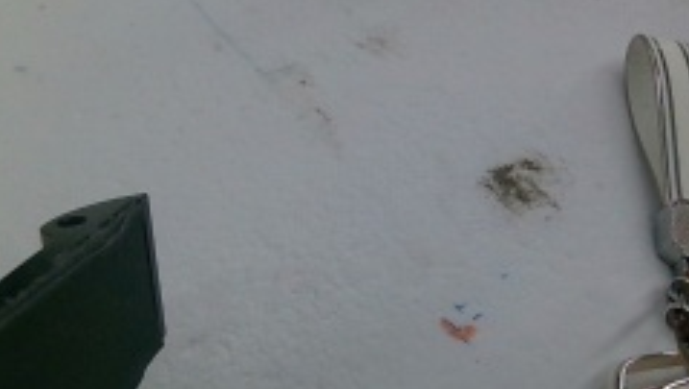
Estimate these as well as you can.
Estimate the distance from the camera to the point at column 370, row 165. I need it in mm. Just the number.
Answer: 187
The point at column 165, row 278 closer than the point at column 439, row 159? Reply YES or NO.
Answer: YES
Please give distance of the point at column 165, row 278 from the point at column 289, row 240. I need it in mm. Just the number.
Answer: 32
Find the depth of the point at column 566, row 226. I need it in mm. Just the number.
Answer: 179
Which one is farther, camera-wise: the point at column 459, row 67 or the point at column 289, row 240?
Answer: point at column 459, row 67
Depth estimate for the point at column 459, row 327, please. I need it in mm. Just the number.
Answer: 156
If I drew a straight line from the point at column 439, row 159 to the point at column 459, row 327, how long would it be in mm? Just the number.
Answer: 56
